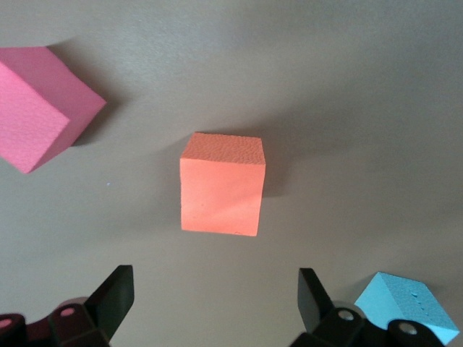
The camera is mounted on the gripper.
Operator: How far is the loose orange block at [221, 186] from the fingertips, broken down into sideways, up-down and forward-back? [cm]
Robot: That's 0.2cm right, 5.1cm up and 4.3cm forward.
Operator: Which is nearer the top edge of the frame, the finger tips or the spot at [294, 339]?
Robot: The finger tips are nearer the top of the frame than the spot at [294, 339].
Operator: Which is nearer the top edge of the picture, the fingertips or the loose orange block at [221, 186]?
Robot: The loose orange block at [221, 186] is closer to the top edge than the fingertips.
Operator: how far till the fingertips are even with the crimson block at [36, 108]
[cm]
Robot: 2.8cm more.
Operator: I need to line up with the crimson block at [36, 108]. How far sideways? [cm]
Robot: It comes to 12.0cm left.
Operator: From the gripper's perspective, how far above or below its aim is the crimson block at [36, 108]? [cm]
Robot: Just 10.5cm up.
